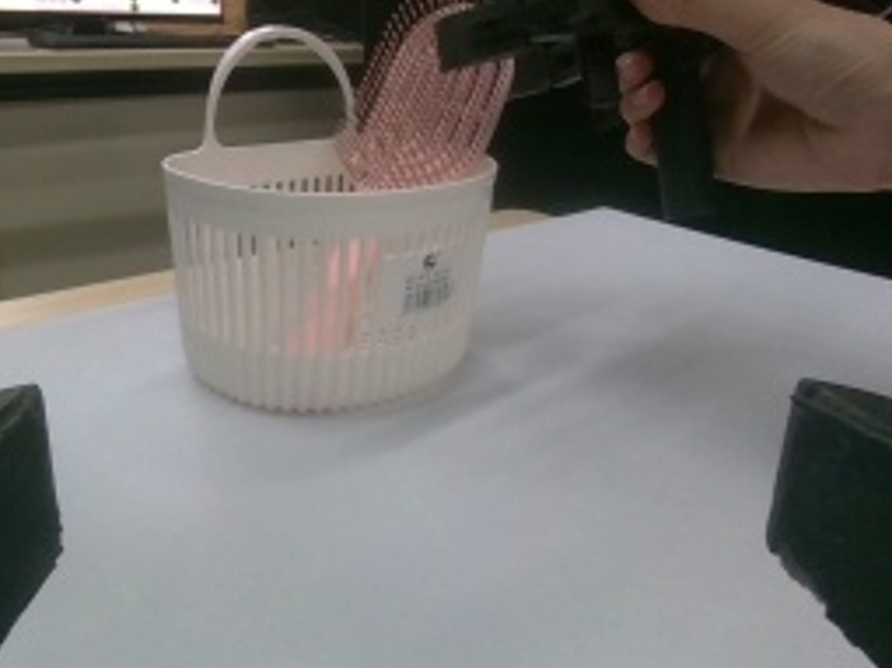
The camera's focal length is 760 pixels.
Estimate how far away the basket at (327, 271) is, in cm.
33.5
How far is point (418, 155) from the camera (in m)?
0.36
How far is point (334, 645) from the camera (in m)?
0.22
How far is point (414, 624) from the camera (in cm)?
22.8
